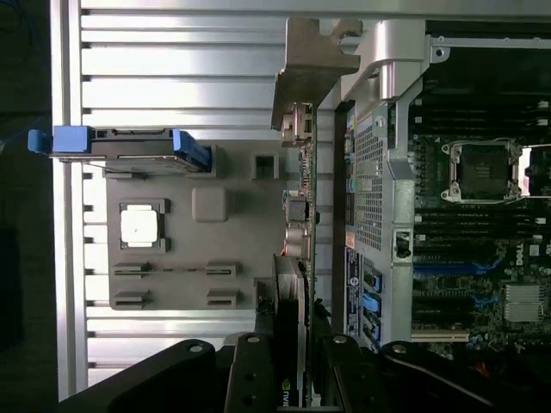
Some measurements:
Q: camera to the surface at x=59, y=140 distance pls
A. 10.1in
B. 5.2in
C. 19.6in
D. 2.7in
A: A.
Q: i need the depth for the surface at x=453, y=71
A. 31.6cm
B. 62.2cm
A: A.
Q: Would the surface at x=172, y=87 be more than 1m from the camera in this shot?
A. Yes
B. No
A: B.
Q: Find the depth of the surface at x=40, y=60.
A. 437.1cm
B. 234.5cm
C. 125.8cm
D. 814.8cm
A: C.
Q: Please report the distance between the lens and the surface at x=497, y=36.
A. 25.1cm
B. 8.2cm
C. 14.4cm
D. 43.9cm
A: A.
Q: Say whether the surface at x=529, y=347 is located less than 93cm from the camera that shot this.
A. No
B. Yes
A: B.
